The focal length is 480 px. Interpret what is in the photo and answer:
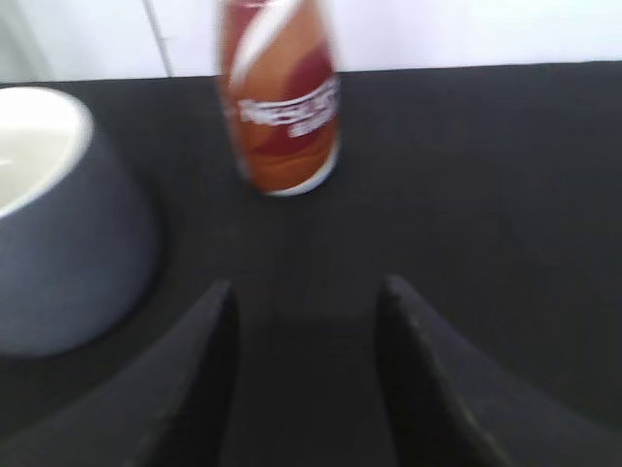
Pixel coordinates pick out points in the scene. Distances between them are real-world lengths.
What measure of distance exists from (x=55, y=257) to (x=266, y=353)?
0.285 ft

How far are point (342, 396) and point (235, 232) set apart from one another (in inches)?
3.85

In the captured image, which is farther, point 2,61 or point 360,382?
point 2,61

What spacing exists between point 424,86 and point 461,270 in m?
0.14

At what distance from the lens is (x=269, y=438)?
177 mm

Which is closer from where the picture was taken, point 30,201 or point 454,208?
point 30,201

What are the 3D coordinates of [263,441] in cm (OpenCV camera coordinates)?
(-1.8, 8.3, 17.7)

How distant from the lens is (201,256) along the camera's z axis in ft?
0.76

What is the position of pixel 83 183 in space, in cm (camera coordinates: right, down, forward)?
(-8.4, -1.2, 17.5)

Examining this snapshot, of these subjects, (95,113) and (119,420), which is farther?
(95,113)

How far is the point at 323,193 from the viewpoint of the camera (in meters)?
0.25

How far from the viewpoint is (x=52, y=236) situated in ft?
0.54

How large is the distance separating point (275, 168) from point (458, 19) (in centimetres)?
16.0

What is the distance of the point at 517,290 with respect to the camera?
0.21 metres

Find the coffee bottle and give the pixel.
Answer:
(280,97)

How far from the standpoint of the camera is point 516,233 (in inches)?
8.86

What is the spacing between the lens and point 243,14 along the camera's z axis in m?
0.19

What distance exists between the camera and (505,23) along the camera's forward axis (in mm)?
300
